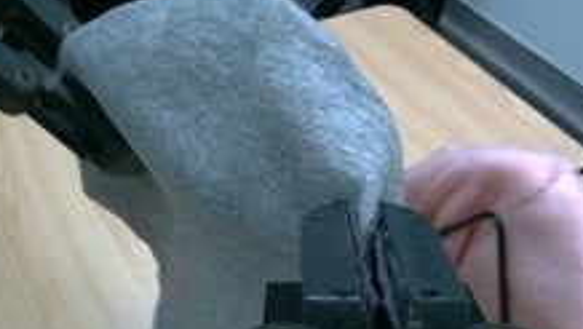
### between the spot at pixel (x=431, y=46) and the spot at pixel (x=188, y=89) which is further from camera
The spot at pixel (x=431, y=46) sits farther back.

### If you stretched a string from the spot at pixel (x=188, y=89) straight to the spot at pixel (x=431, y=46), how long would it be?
My estimate is 559 millimeters.

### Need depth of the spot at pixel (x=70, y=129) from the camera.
It's about 186 millimeters away.

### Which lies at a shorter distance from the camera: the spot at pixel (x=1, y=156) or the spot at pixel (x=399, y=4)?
Going with the spot at pixel (x=1, y=156).

